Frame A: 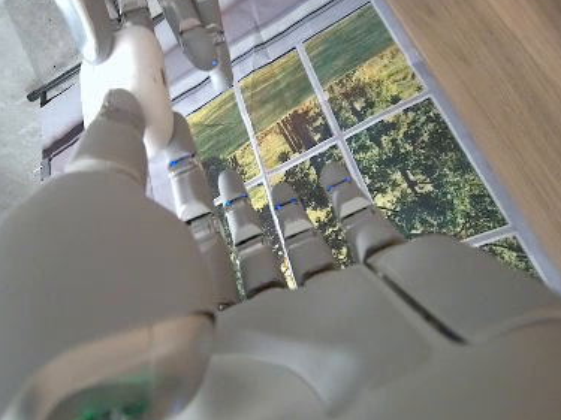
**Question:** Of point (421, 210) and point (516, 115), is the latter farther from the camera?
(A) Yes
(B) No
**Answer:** B

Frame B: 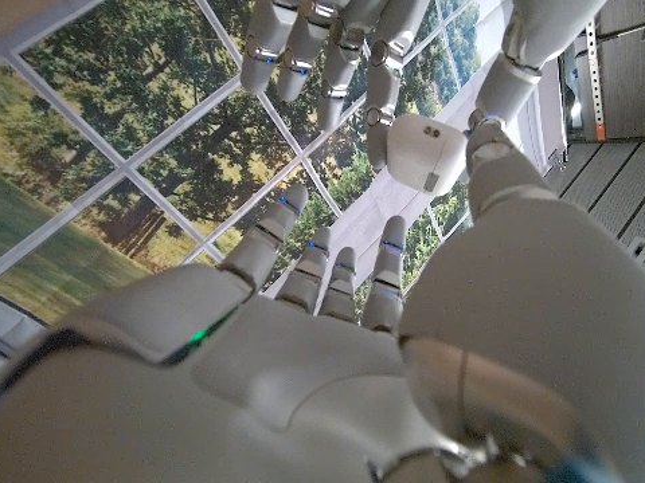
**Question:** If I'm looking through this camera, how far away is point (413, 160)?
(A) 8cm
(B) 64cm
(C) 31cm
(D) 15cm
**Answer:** D

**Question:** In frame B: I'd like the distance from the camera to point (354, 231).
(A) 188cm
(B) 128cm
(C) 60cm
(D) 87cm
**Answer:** C

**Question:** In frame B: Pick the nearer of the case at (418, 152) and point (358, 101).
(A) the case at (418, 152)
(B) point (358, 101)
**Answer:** A

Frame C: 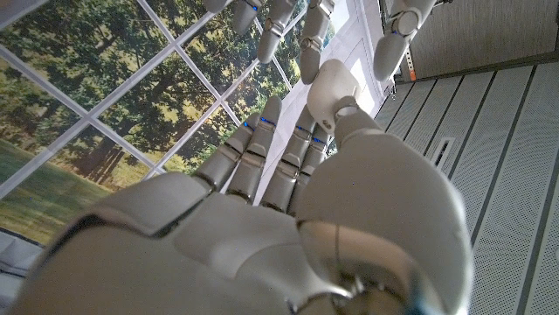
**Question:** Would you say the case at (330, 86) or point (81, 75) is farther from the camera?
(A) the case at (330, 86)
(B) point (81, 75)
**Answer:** B

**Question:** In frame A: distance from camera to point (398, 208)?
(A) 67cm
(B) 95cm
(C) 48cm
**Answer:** C

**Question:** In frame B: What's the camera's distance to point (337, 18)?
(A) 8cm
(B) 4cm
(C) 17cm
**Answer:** C

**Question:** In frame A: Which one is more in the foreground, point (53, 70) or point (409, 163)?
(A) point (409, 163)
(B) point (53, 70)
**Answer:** A

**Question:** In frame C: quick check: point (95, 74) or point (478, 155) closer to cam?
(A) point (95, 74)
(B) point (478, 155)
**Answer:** A

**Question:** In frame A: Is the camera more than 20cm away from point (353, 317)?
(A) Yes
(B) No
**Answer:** B

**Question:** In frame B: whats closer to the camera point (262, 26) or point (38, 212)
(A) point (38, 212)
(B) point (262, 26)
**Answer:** B

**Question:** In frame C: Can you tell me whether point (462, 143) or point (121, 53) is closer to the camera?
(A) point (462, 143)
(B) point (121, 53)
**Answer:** B

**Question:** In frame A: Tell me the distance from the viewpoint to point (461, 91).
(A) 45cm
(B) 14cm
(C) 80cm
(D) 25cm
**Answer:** A

